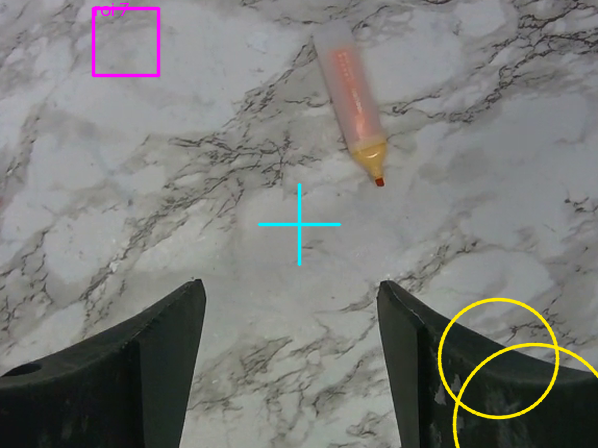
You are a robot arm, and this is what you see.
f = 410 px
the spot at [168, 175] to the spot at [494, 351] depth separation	19 centimetres
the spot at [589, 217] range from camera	26 centimetres
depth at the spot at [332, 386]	28 centimetres
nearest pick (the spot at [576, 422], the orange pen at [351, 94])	the spot at [576, 422]
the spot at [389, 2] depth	26 centimetres
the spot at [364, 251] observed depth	27 centimetres
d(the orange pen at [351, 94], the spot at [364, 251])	10 centimetres
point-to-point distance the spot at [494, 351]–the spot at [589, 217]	24 centimetres
